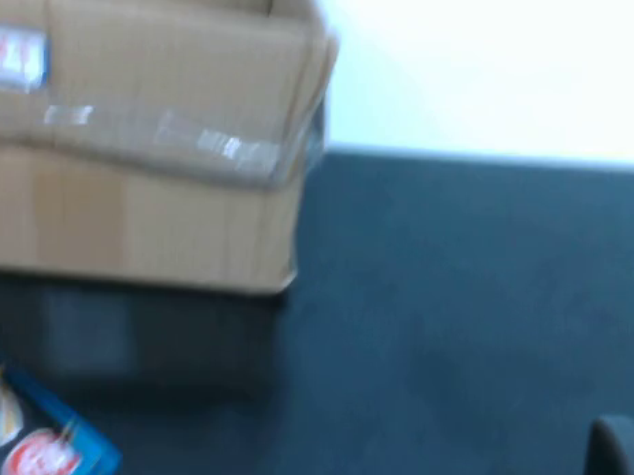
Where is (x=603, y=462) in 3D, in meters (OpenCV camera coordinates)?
(0.038, 0.030, 0.109)

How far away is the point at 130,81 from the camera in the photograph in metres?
0.415

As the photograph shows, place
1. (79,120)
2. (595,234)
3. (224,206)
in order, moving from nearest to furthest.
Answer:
(79,120) < (224,206) < (595,234)

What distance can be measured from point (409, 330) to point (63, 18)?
272 mm

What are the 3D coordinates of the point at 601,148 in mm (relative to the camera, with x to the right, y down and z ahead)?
(253, -79, 742)

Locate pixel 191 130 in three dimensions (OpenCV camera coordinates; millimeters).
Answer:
(-65, -55, 430)

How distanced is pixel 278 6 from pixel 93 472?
30.6 cm

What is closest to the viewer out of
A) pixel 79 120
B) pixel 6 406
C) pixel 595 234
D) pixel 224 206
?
pixel 6 406

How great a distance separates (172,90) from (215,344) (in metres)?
0.155

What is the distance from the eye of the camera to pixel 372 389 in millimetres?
477

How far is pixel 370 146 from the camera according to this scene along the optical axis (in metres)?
0.715

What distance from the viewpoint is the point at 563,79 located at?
0.699 metres

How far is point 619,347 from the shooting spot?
54.1 centimetres

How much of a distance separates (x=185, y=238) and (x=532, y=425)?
0.229 meters

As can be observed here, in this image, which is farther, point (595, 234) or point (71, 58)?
point (595, 234)

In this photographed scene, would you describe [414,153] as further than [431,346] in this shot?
Yes

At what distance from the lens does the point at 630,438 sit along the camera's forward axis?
0.104 meters

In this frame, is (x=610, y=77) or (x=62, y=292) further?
(x=610, y=77)

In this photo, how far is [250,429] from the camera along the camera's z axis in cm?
43.9

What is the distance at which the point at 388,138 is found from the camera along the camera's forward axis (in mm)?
714

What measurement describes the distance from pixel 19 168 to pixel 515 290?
1.087ft

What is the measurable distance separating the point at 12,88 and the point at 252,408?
0.207 meters

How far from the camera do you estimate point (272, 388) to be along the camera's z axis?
1.527 ft
